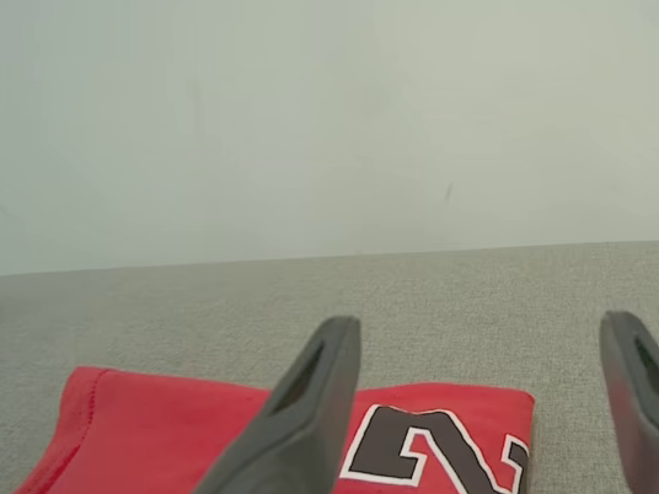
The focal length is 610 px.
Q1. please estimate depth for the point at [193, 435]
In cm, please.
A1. 26.6cm

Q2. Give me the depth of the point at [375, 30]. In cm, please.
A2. 62.7cm

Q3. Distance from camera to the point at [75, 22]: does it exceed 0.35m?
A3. Yes

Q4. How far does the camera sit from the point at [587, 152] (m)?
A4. 0.593m

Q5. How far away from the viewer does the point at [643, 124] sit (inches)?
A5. 22.1in

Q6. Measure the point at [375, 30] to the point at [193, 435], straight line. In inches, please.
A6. 18.8in

